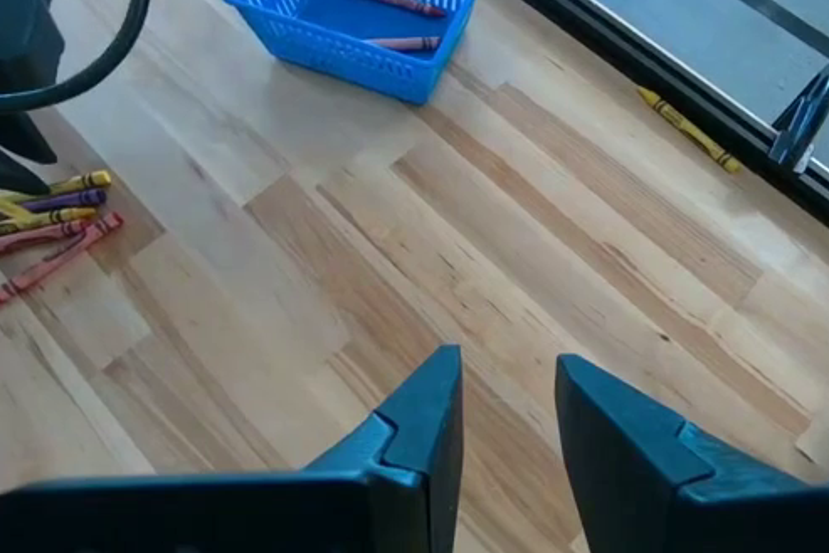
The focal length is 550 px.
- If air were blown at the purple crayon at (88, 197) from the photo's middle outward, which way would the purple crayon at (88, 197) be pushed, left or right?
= left
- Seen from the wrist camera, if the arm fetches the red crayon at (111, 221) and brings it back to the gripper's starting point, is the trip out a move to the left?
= yes
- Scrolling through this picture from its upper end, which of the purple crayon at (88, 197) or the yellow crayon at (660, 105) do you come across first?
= the yellow crayon
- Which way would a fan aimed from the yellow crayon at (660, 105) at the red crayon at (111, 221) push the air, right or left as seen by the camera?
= left
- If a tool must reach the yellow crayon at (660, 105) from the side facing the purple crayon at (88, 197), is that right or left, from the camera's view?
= left
